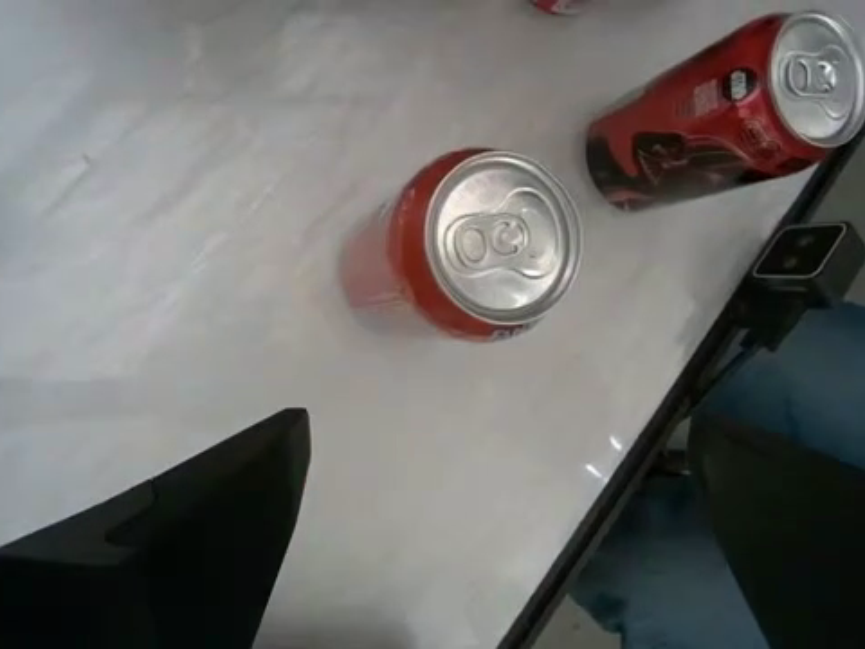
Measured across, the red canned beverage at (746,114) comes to 0.062m.
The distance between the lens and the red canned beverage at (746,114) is 0.225m.
